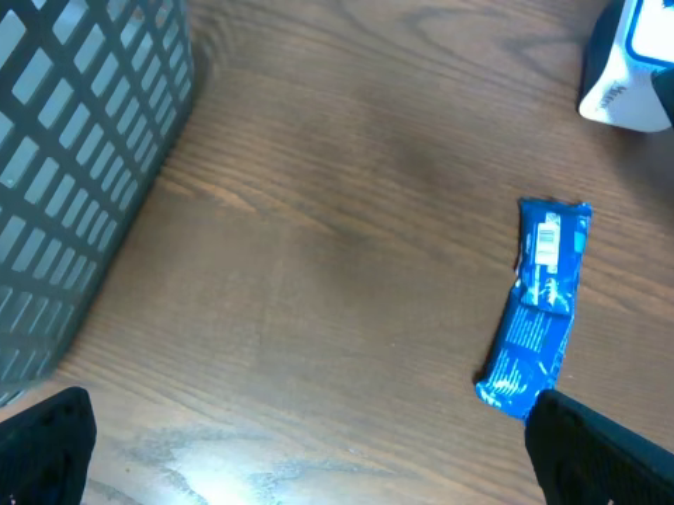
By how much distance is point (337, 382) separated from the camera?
0.383 meters

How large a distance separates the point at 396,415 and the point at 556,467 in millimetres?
306

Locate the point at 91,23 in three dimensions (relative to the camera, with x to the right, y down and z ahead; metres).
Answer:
(-0.129, -0.121, 0.230)

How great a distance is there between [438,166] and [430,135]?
33mm

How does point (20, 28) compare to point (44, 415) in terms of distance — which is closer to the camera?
point (44, 415)

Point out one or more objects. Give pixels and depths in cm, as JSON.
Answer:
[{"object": "table", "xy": [319, 211], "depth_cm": 42.2}, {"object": "blue wrapper", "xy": [538, 309], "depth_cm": 38.8}]

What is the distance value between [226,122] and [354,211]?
0.502ft

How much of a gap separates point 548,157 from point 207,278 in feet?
1.126

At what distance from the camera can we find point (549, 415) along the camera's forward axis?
9.1 centimetres

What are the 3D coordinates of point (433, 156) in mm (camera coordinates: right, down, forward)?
(92, -92, 445)

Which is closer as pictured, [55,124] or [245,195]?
[55,124]

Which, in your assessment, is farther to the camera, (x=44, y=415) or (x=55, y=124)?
(x=55, y=124)

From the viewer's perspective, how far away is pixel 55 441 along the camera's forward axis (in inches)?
3.26

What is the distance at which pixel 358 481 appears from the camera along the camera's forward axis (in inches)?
14.35

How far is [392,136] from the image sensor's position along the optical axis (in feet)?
1.468

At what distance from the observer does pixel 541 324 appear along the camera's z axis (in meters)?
0.383

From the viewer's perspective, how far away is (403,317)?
402 millimetres

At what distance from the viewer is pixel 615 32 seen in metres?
0.413
